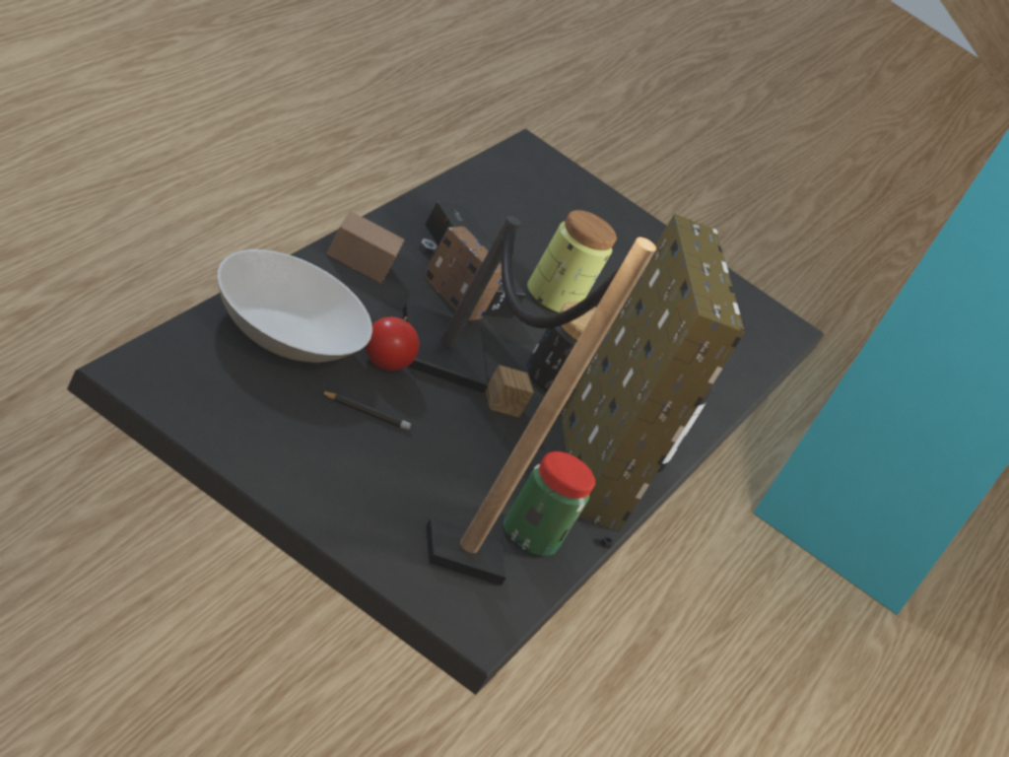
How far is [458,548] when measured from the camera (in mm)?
2296

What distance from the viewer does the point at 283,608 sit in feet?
10.623

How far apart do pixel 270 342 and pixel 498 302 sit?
0.411 m

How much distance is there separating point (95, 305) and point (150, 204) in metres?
0.379

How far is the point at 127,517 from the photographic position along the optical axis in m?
3.241

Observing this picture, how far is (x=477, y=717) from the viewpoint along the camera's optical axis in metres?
3.242

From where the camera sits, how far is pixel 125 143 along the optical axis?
409.3 cm

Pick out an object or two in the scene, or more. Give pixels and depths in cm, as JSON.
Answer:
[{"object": "block", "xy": [508, 391], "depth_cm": 255.9}, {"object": "box", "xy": [460, 269], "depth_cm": 270.2}]

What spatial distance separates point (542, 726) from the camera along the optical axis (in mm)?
3292

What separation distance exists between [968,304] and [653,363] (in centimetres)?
149.0

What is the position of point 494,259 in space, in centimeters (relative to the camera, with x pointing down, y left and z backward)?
(-13.5, 1.2, -254.6)

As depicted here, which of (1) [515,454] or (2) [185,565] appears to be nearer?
(1) [515,454]

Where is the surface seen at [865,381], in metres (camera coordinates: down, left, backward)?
(0.006, -0.626, -3.880)

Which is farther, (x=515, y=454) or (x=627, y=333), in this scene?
(x=627, y=333)

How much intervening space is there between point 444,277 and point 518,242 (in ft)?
0.778

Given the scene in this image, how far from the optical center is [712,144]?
5349 millimetres

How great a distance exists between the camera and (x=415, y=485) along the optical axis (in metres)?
2.379

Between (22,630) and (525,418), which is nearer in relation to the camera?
(525,418)
